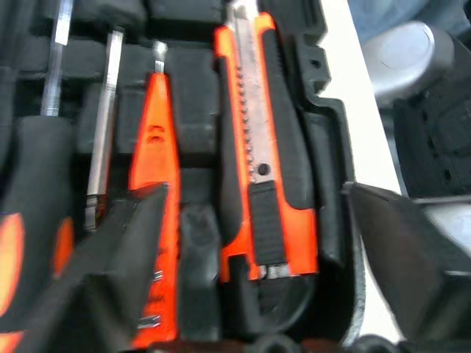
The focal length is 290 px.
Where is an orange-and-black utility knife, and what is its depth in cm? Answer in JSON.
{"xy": [268, 266], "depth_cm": 10.3}
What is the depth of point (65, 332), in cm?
5.5
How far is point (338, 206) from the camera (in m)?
0.111
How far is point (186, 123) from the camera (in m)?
0.115
